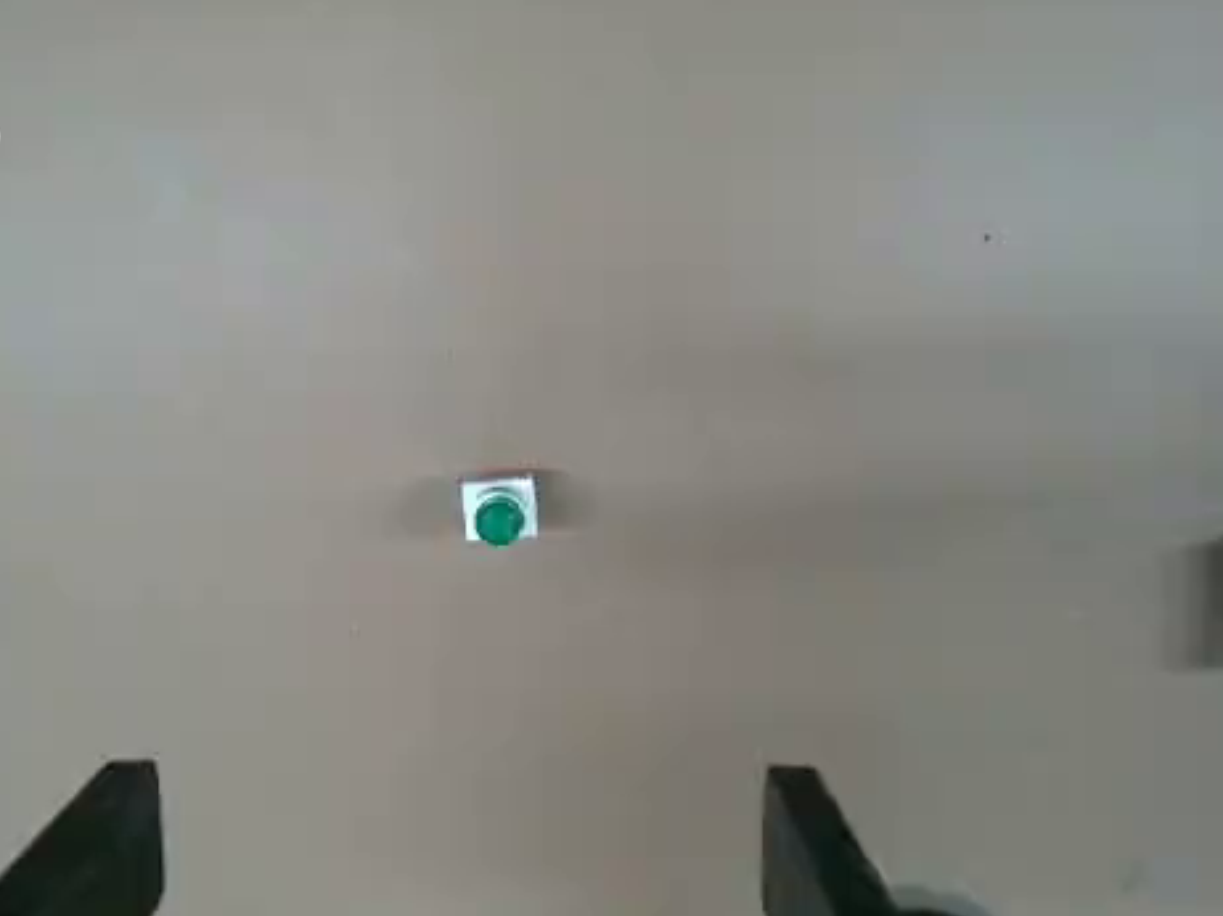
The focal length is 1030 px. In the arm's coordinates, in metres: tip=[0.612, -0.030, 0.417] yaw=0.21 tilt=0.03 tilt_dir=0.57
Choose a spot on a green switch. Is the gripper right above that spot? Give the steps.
Green switch: at (496, 514)
Going straight down, the gripper lands at: (501, 453)
Gap right in the image ≈ -0.002 m
Gap up in the image ≈ -0.022 m
Image right, in the arm's axes = (cos(yaw), sin(yaw)) = (cos(0.21), sin(0.21)) = (0.978, 0.208)
Image up, in the arm's axes = (-sin(yaw), cos(yaw)) = (-0.208, 0.978)
Move = gap right × image right + gap up × image up = -0.002 × (0.978, 0.208) + (-0.022) × (-0.208, 0.978) = (0.003, -0.022) m
New position = tip + move = (0.612, -0.030) + (0.003, -0.022) = (0.615, -0.052) m
Length of the move = √(0.003² + (-0.022)²) = 0.022 m
Lined up (within 0.02 m)? 0.022 ≥ 0.02, so no
